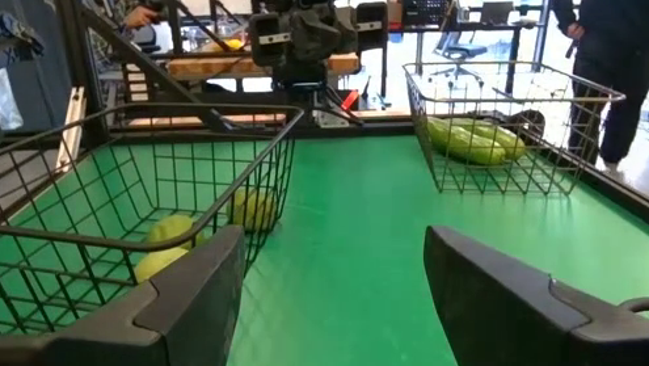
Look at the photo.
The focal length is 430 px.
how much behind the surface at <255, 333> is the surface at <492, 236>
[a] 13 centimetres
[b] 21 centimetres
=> a
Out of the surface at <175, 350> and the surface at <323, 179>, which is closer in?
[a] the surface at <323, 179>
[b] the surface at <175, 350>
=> b
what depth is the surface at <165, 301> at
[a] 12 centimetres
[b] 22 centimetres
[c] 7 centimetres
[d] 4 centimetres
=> c
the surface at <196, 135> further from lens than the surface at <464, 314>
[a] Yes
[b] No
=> a
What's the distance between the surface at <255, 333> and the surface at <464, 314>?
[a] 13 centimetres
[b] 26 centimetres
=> b
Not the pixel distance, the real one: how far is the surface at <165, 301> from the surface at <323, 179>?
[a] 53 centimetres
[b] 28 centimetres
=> a
